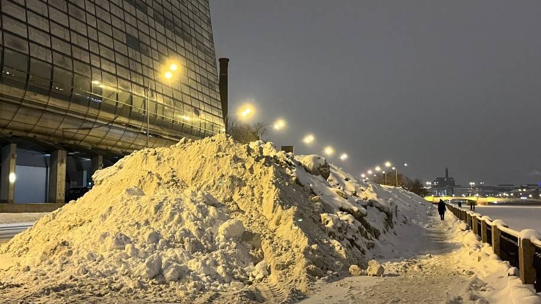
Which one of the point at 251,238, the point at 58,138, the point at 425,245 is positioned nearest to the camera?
the point at 251,238

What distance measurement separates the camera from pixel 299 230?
30.5 ft

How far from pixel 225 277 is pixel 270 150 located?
28.3 ft

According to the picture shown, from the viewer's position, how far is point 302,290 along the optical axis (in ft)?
24.5

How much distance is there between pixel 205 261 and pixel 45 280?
2.69 metres

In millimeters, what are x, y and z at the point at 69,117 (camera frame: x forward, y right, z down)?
(34727, -16560, -2826)

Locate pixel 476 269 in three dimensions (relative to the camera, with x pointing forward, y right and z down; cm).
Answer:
(981, 441, 253)

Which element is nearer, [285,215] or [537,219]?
[285,215]

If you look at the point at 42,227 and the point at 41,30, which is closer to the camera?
the point at 42,227

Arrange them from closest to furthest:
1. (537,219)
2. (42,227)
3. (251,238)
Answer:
(251,238), (42,227), (537,219)

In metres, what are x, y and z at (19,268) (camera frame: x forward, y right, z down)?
(7.89, -4.72, 2.20)

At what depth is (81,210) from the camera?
1109 cm

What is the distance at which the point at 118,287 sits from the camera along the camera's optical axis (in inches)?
269

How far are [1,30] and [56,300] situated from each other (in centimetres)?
2921

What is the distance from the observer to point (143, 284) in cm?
698

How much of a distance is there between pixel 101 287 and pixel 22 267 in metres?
2.22

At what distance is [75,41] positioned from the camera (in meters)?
35.2

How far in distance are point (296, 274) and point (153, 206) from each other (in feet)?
11.4

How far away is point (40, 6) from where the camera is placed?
3241 centimetres

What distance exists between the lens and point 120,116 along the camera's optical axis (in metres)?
39.1

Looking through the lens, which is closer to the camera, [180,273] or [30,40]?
[180,273]

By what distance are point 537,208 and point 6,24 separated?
54339mm

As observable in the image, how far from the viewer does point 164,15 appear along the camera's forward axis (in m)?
49.9
